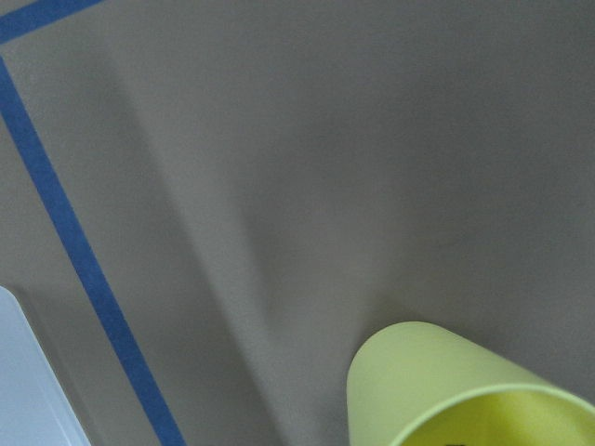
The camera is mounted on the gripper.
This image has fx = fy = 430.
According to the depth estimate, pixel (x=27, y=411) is 17.9 cm from the camera.
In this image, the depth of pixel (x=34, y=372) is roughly 17.7 cm.
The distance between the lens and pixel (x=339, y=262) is 18.5 cm.
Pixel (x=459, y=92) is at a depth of 18.0 cm.
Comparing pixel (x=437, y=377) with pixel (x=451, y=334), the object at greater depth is pixel (x=451, y=334).
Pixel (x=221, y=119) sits 17.7 cm from the camera.
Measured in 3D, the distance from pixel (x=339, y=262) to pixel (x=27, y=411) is 14.4 cm.
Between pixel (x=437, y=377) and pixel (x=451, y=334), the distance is 5.0 cm.
